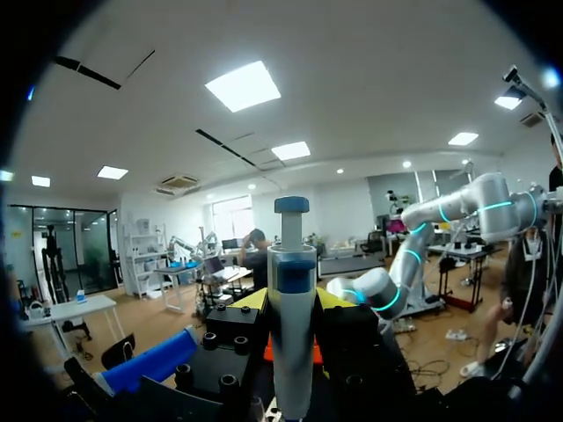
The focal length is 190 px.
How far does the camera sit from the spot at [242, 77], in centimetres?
128
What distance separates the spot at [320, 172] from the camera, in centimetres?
450
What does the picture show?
A wide-angle view of a bright workshop or lab, with a gripper holding a white and blue tube-like object upright, a white robot arm with glowing blue rings on the right, and people and tables in the background.
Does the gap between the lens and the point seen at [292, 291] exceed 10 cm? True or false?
False.
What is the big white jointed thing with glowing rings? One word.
Robot
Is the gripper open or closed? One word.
Closed
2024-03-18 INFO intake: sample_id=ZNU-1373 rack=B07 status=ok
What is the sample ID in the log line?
ZNU-1373
